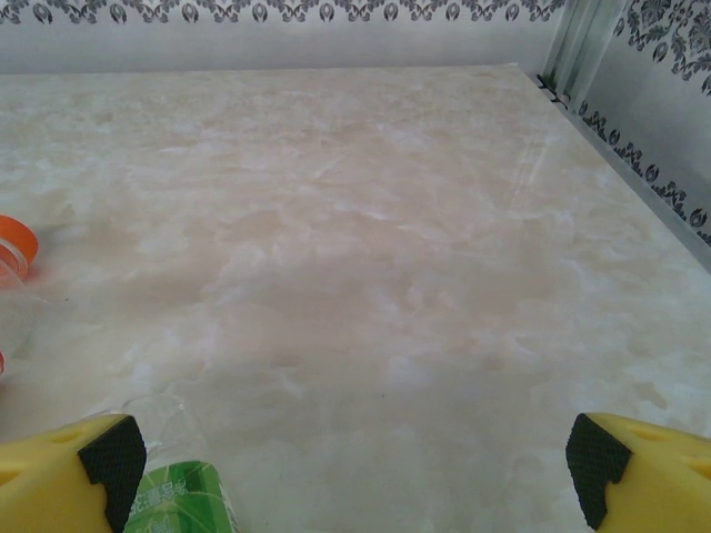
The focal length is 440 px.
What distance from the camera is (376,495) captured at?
15.9cm

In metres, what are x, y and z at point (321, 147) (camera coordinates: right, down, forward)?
(-0.025, -0.090, 0.315)

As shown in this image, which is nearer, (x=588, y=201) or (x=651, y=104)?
(x=588, y=201)

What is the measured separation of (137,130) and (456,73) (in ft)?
0.934

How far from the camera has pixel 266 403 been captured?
0.181 meters

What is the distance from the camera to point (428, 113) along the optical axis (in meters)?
0.357

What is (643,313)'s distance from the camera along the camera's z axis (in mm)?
223

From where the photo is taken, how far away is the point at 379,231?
25.6cm

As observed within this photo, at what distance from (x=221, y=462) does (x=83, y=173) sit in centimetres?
22.0

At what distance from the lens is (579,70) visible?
1.424ft

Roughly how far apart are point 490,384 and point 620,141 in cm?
33.3

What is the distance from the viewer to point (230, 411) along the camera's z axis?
7.03 inches

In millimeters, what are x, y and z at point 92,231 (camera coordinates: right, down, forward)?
(-150, -23, 247)

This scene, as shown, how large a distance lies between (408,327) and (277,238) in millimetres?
92

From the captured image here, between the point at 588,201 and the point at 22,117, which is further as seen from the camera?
the point at 22,117

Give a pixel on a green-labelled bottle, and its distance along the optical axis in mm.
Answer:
[179, 501], 105 mm

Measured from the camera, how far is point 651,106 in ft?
1.204

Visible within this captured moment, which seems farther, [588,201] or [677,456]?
[588,201]
